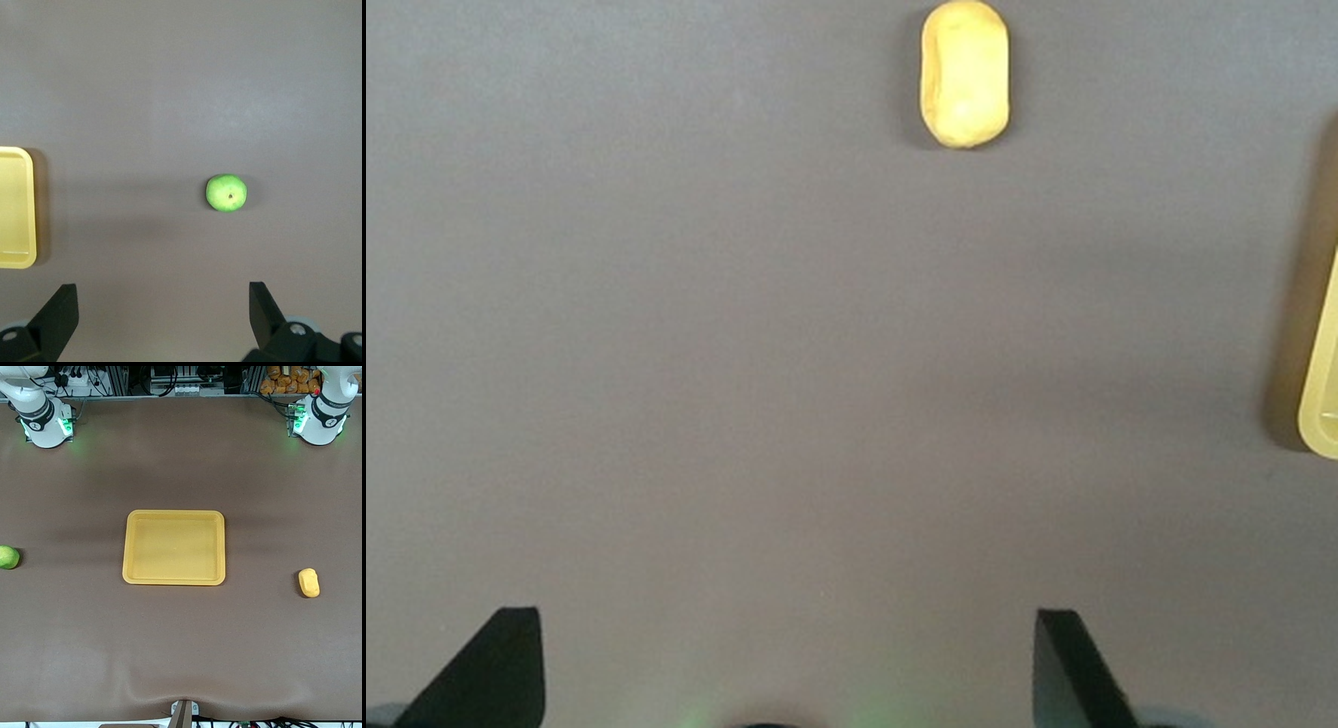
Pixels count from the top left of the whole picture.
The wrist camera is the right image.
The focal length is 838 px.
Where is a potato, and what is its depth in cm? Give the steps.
Location: (966, 76)
Edges: (921, 73), (1009, 73)
Size in the image = 1009 - 921 = 88 px
Real size ≈ 5.6 cm
Depth = focal length * real size / size in the image = 838 * 5.6 / 88 = 53.3 cm
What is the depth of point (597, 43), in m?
0.569
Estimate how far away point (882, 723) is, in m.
0.701
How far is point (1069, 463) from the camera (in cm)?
63.4
